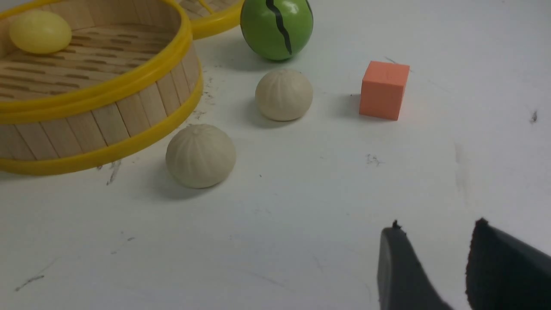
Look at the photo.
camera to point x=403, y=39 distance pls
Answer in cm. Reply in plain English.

From the viewpoint of this photo, point x=403, y=39 is 43.7 centimetres away.

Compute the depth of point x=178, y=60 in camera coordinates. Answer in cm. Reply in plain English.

From the viewpoint of this photo, point x=178, y=60 is 32.7 centimetres away.

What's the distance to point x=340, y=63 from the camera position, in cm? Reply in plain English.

The range from the camera to point x=340, y=63 is 41.1 centimetres.

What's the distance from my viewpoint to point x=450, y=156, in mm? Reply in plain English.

Along the camera's viewing axis, point x=450, y=156 is 304 millimetres out.

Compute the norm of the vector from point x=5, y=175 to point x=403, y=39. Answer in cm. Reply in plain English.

The 3D distance between point x=5, y=175 and point x=403, y=39 comes to 40.7 centimetres.

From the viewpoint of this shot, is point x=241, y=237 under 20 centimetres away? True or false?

false

